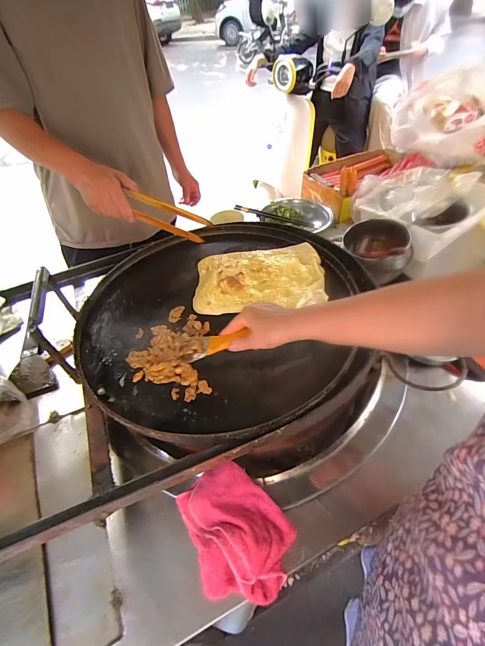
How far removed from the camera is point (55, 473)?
516 millimetres

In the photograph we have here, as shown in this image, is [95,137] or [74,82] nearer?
[74,82]

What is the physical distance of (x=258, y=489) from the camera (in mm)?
473

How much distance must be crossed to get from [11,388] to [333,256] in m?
0.672

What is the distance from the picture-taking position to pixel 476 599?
183mm

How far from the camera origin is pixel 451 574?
0.210 meters

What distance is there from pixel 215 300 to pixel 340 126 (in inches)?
67.17

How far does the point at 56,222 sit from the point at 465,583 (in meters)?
1.061

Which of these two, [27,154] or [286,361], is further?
[27,154]

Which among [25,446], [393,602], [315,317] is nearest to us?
[393,602]

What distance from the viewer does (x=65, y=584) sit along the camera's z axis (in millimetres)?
422

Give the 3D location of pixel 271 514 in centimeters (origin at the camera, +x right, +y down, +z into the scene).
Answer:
(4.0, 26.9, 45.2)

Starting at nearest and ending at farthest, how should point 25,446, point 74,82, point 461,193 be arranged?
point 25,446
point 74,82
point 461,193

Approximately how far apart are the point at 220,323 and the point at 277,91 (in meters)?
1.456

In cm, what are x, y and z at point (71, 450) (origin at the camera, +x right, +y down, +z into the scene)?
(-28.7, 21.5, 54.2)

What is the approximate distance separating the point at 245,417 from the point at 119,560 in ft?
0.827

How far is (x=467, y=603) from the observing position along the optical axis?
0.614 ft

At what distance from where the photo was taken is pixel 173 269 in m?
0.748

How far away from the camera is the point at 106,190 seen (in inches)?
27.01

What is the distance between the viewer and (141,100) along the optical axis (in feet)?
2.923

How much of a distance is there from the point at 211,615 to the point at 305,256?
0.629m

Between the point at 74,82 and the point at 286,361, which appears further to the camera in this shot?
the point at 74,82

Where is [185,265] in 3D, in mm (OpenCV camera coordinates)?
(-136, -137, 762)
